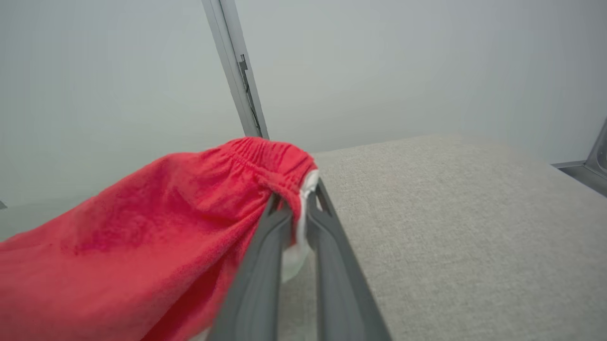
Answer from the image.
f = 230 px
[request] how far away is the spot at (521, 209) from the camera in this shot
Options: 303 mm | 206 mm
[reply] 206 mm
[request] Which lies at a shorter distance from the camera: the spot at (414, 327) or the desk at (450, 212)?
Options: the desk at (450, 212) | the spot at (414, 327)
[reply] the spot at (414, 327)
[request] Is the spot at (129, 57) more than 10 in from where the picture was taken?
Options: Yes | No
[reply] Yes
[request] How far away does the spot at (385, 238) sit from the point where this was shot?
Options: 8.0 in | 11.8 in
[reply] 8.0 in
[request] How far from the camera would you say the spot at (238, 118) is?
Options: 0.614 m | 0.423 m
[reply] 0.614 m
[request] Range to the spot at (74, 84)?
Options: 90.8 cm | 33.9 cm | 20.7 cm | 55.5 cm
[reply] 55.5 cm
